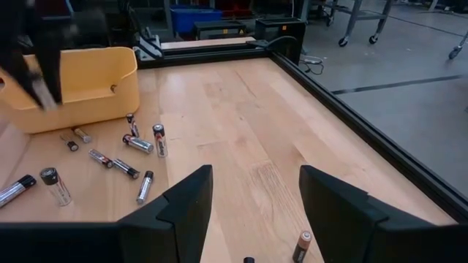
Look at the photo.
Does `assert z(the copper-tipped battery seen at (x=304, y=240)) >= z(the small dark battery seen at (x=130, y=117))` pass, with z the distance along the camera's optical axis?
No.
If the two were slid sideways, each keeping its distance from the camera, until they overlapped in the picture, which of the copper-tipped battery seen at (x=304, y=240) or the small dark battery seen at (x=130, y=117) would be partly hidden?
The small dark battery.
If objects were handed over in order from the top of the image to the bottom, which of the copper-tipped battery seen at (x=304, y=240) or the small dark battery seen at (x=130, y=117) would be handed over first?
The small dark battery.
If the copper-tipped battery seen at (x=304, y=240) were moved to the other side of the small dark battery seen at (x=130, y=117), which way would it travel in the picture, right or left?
Left.
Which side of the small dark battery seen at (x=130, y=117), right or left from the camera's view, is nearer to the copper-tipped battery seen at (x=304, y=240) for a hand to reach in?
Right.
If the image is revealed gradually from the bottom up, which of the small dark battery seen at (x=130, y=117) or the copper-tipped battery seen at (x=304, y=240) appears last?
The small dark battery.
